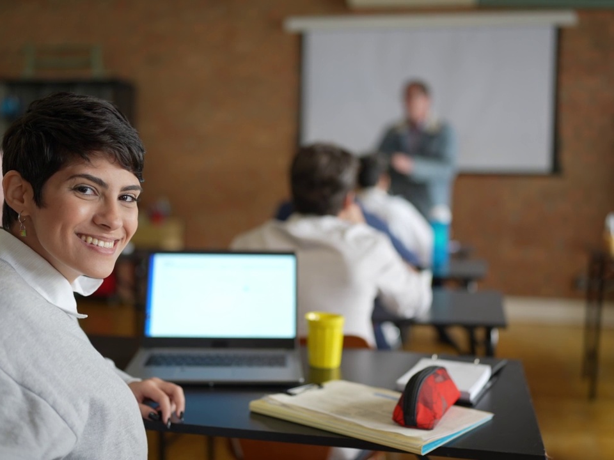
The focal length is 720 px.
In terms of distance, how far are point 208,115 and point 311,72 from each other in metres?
1.06

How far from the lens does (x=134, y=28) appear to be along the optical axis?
6706mm

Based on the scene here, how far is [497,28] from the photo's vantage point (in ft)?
19.8

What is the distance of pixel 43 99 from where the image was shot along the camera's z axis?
985 mm

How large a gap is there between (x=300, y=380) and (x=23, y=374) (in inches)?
29.8

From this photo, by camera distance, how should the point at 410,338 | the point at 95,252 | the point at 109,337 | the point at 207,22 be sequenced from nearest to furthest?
the point at 95,252 → the point at 109,337 → the point at 410,338 → the point at 207,22

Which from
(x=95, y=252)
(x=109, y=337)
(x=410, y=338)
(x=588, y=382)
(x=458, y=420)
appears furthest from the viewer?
(x=410, y=338)

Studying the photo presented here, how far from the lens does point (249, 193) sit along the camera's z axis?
6.61 m

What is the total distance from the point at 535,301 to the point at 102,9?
477 centimetres

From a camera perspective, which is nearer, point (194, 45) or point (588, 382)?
point (588, 382)

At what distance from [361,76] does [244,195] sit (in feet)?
4.93

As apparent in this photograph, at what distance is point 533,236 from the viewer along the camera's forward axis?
6135 mm

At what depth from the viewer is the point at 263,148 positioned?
21.6 feet

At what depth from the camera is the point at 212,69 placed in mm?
6620

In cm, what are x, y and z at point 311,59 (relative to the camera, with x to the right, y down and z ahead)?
(4, -152, 640)

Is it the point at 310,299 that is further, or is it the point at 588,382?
the point at 588,382

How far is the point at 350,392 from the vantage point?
4.66 ft

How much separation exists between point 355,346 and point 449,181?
4.39m

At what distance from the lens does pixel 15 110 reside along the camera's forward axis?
6.54m

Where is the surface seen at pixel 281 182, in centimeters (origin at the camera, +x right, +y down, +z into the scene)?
(-23, -44, 656)

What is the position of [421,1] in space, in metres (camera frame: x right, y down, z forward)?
(0.97, -1.92, 6.06)

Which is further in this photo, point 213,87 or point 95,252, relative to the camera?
point 213,87

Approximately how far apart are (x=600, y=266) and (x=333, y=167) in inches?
101
